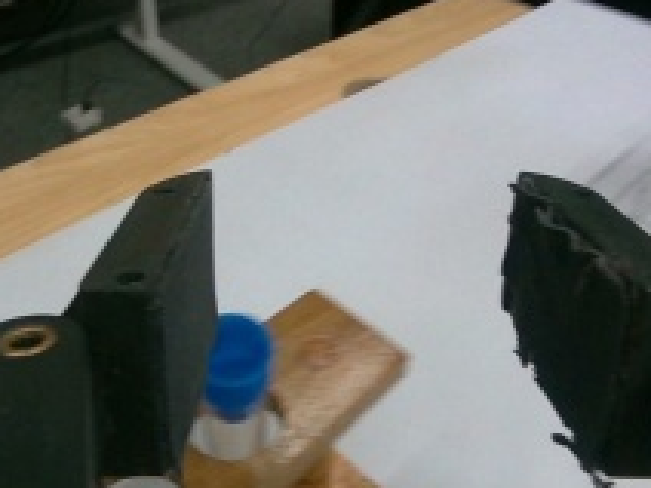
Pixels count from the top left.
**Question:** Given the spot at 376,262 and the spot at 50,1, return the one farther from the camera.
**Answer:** the spot at 50,1

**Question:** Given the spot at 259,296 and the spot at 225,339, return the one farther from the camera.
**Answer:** the spot at 259,296

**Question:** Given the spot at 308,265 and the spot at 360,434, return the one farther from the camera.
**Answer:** the spot at 308,265

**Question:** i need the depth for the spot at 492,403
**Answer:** approximately 27 centimetres

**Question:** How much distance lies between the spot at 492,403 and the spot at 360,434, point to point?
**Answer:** approximately 6 centimetres

